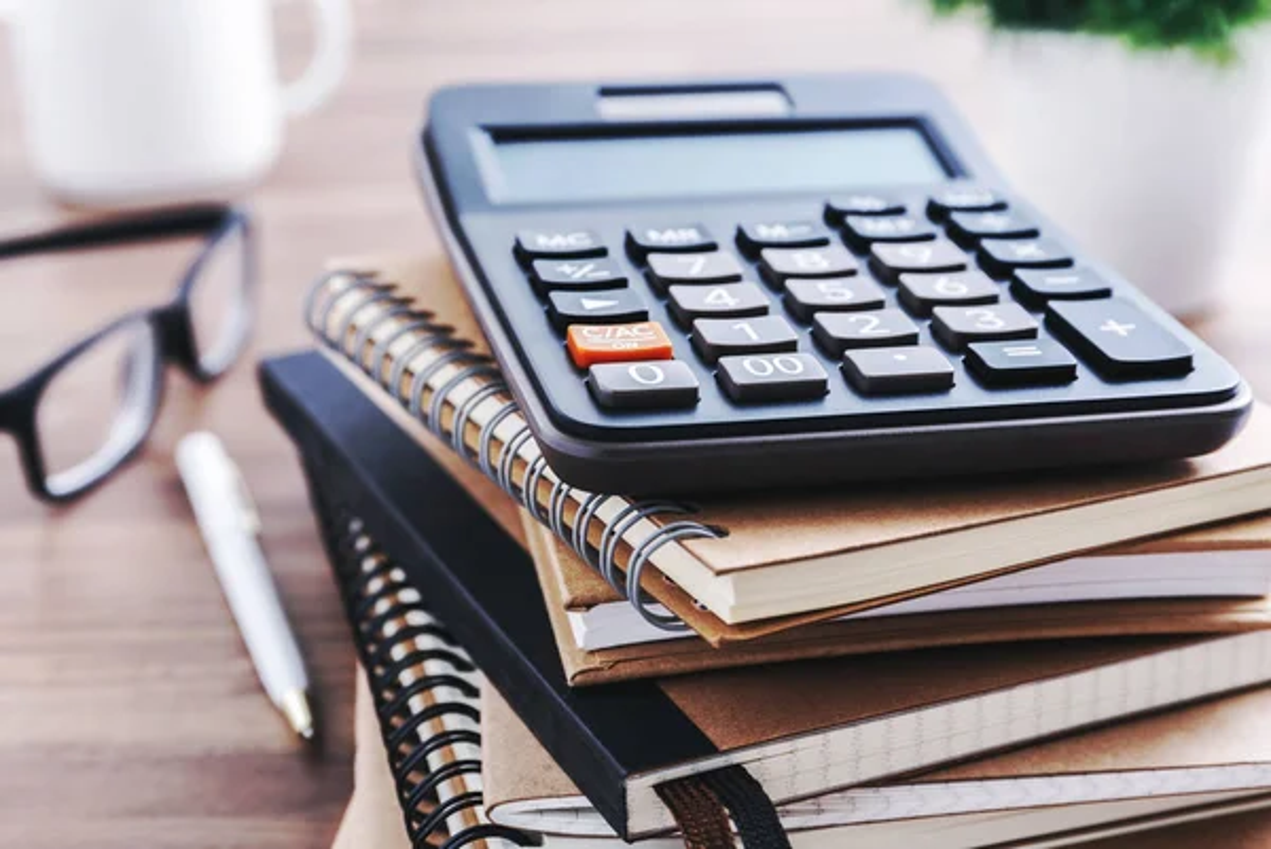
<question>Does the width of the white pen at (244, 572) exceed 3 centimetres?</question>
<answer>no</answer>
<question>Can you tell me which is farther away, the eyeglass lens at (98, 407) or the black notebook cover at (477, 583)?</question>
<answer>the eyeglass lens</answer>
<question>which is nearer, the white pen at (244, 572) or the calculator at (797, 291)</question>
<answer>the calculator</answer>
